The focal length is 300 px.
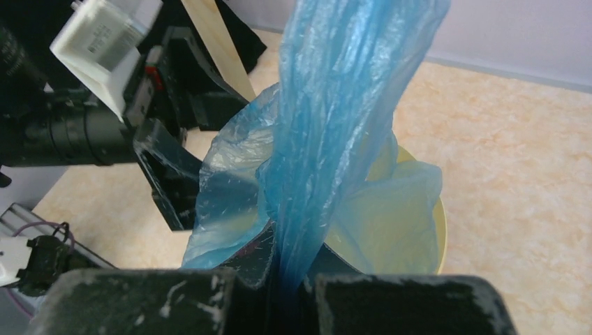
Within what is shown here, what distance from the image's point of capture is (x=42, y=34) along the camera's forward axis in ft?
1.658

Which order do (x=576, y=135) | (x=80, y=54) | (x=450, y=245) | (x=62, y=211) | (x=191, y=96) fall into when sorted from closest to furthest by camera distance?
(x=80, y=54) → (x=191, y=96) → (x=450, y=245) → (x=576, y=135) → (x=62, y=211)

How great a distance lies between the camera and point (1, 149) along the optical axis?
208 millimetres

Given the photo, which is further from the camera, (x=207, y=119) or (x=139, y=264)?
(x=139, y=264)

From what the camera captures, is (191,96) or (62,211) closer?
(191,96)

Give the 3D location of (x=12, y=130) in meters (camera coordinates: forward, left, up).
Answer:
(0.203, 0.193, 0.026)

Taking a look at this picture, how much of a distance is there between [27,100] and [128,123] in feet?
0.236

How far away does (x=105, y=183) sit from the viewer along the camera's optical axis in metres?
0.702

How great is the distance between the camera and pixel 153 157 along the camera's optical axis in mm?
175

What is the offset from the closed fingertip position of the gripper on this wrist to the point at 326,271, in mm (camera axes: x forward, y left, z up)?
(-74, -11, -5)

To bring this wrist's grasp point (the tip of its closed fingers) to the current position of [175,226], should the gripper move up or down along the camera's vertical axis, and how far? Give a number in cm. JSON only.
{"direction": "down", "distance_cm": 2.2}

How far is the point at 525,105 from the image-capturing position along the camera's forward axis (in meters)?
0.609

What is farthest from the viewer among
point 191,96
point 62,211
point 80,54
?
point 62,211

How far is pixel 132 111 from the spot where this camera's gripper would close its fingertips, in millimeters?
118

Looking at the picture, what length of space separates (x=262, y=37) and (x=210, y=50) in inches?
24.55

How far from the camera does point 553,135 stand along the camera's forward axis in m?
0.568

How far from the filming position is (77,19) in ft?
0.487

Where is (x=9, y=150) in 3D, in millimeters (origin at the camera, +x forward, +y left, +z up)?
(208, 200, 13)

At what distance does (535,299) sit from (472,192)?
18.5 cm

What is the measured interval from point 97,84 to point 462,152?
1.975ft

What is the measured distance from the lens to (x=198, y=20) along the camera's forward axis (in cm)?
26.2

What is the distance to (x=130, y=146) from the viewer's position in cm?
20.8

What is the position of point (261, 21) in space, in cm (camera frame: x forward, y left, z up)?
(88.4, 10.3, 43.5)

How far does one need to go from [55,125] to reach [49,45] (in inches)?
17.65

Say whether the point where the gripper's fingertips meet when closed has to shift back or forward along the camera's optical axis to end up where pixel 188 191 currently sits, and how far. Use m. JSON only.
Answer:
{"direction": "forward", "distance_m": 0.063}

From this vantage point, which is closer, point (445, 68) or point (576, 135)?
point (576, 135)

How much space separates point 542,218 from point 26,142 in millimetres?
678
